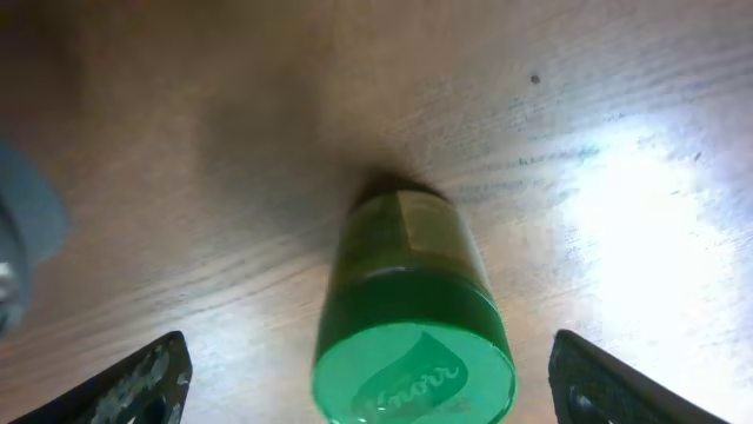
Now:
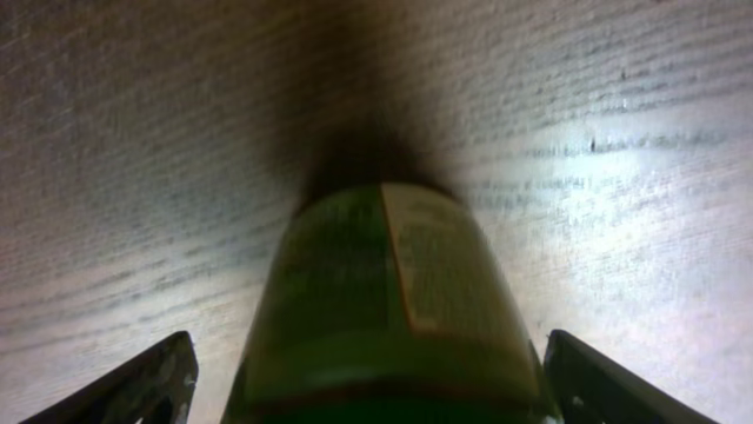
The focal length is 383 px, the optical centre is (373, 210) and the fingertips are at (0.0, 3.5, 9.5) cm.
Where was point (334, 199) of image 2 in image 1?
[372, 201]
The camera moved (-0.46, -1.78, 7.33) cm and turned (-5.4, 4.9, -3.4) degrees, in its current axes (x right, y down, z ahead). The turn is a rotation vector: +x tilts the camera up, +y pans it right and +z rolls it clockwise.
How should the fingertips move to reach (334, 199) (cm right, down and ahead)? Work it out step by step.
In image 1: (372, 201)
Lens distortion: small
Corrected for the turn = (372, 201) rotated by (5.4, -4.9, 3.4) degrees = (341, 164)
Parallax in y = 164 - 199 = -35 px
Pixels from centre = 164 - 210 = -46 px
Depth = (focal length * move down - pixels from centre * move ahead) / parallax = (383 * (-1.78) - (-46) * 7.33) / (-35) = (-681.74 - (-337.18)) / (-35) = -344.56 / (-35) = 9.8 cm
Right of the camera = (x - centre x) * depth / focal length = (334 - 373) * 9.8 / 383 = -1.0 cm
Down from the camera = (y - centre y) * depth / focal length = (199 - 210) * 9.8 / 383 = -0.3 cm
From the fingertips = (right, down, depth) - fingertips = (-1.0, -0.3, 9.8) - (0.0, 3.5, 9.5) = (-1.0, -3.8, 0.3) cm
Would closing now pinch that exact spot? no
